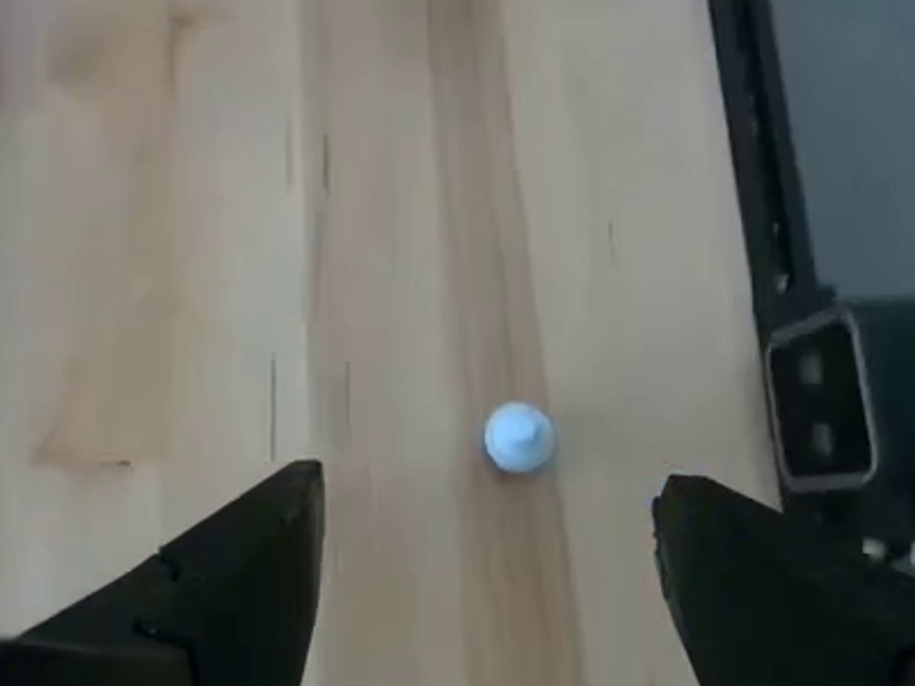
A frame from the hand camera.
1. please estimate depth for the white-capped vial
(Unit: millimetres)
189 millimeters
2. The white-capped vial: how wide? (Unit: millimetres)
19 millimeters
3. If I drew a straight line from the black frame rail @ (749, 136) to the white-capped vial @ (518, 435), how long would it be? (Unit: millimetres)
135 millimeters
